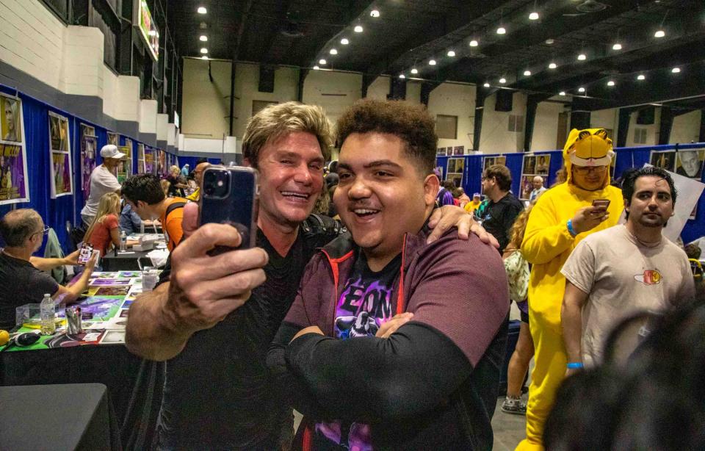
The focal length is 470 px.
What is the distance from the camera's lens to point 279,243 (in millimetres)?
1701

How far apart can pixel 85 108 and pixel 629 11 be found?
14.6 metres

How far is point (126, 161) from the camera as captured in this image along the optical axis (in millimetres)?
9727

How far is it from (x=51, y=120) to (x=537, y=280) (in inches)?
205

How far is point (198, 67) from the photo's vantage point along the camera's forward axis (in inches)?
874

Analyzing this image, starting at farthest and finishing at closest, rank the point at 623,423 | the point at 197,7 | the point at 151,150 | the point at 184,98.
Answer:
1. the point at 184,98
2. the point at 197,7
3. the point at 151,150
4. the point at 623,423

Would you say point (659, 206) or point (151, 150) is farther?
point (151, 150)

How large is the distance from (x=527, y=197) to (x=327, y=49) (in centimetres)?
1148

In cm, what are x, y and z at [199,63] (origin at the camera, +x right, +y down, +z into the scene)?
(-730, -772, 2220)

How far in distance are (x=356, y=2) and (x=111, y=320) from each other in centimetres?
1358

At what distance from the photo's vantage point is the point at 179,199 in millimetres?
3559

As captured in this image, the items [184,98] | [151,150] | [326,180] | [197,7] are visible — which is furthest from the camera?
[184,98]

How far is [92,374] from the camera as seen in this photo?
9.61 ft

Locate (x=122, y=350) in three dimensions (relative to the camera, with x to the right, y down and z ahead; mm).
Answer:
(-1456, 787, 2943)

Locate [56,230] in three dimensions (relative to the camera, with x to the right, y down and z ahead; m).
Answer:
(-3.67, 0.06, 5.79)

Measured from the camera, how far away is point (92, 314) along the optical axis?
3365mm

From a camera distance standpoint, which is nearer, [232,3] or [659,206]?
[659,206]

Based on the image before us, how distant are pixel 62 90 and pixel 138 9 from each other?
365 cm

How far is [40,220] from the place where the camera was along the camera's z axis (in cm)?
356

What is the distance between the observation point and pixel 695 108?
23.9m

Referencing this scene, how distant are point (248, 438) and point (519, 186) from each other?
10979 millimetres

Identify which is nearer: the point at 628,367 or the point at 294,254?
the point at 628,367

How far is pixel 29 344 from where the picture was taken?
283 cm
